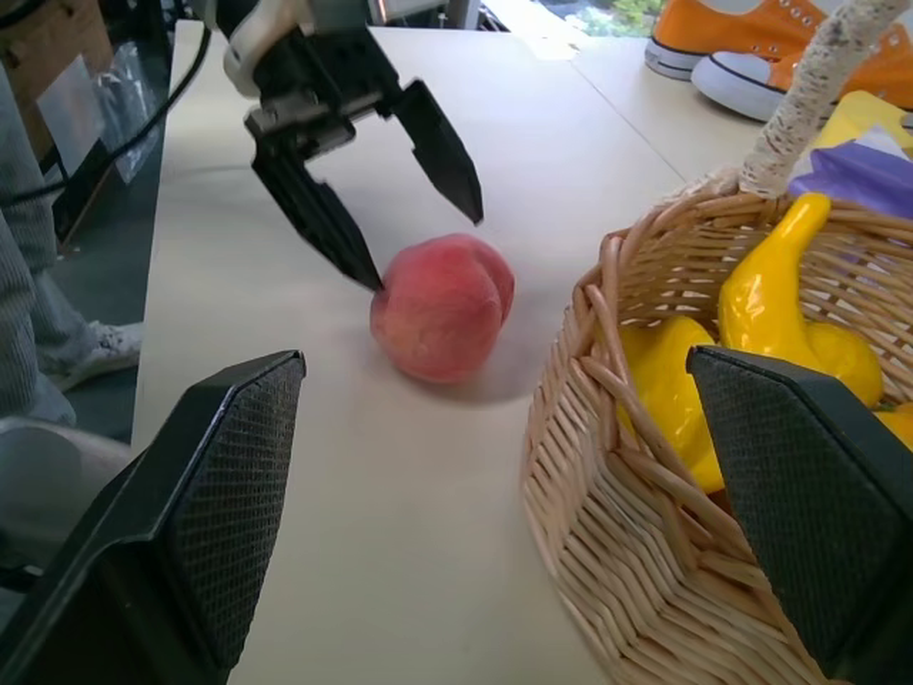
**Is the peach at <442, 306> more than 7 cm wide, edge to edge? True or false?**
false

